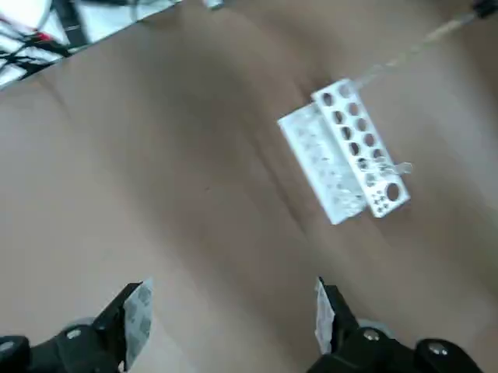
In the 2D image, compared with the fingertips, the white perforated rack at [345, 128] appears higher.
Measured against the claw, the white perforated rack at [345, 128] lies right.
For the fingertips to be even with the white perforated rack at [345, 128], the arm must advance 15.6 inches.
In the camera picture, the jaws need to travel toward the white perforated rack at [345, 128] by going up.
